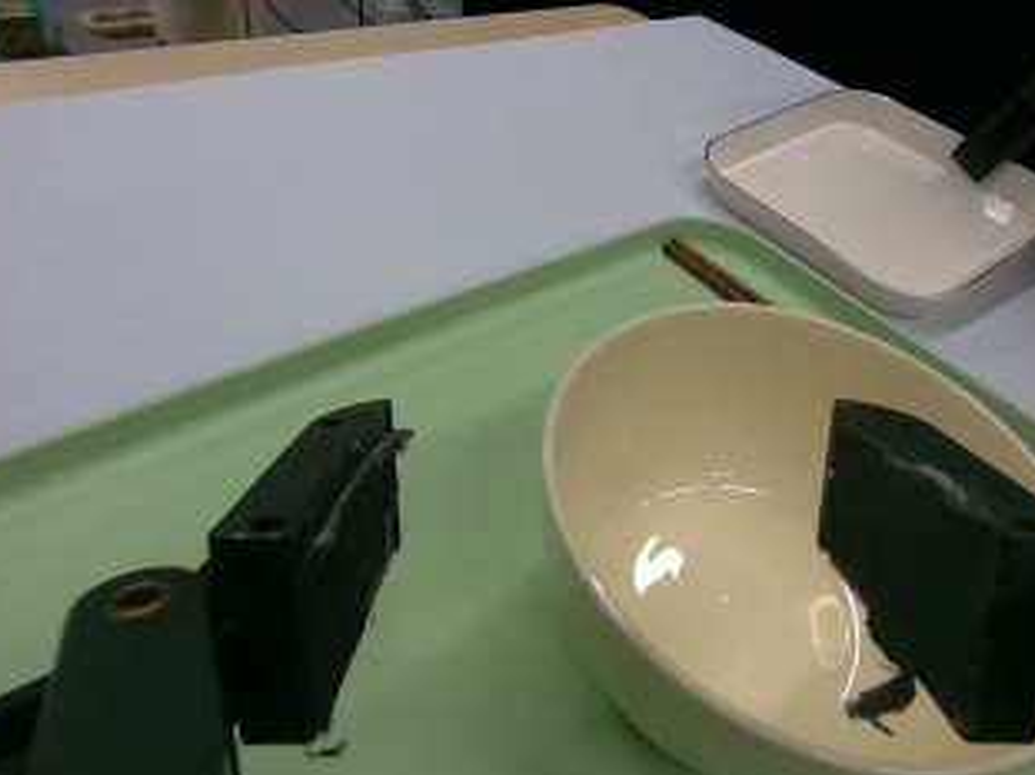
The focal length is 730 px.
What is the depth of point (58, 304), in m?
0.24
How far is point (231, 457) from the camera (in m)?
0.21
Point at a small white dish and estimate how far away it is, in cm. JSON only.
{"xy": [836, 174], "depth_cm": 42.2}
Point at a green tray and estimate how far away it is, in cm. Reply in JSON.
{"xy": [474, 716], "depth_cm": 17.2}
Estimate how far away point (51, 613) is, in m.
0.17
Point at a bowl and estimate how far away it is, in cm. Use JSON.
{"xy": [723, 646], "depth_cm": 19.2}
